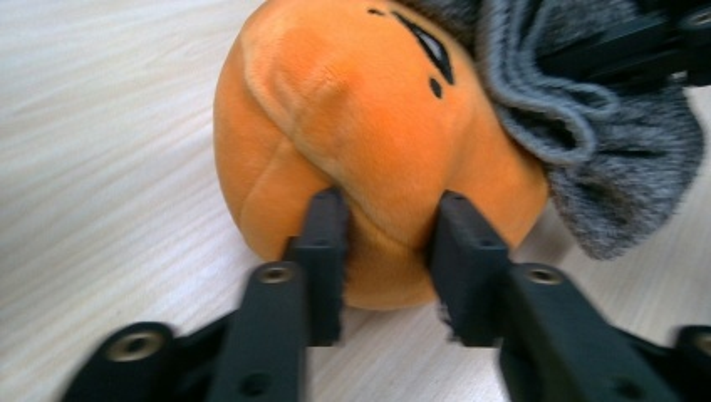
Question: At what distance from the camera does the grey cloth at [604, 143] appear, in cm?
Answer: Depth: 12.6cm.

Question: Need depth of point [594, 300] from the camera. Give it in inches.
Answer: It's 6.7in away.

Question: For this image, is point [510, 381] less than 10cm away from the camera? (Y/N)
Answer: Y.

